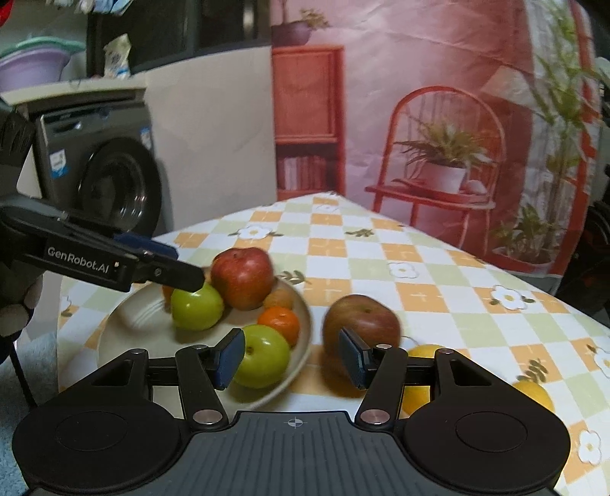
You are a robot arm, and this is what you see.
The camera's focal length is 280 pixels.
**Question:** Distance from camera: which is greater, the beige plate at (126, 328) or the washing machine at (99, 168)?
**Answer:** washing machine

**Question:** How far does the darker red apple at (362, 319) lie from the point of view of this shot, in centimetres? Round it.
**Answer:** 19

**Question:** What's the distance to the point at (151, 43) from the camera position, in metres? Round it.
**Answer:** 0.96

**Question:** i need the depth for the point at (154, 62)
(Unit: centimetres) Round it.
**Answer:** 99

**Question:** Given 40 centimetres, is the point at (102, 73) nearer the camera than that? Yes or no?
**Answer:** No

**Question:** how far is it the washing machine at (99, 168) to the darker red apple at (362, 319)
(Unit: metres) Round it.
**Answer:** 1.02

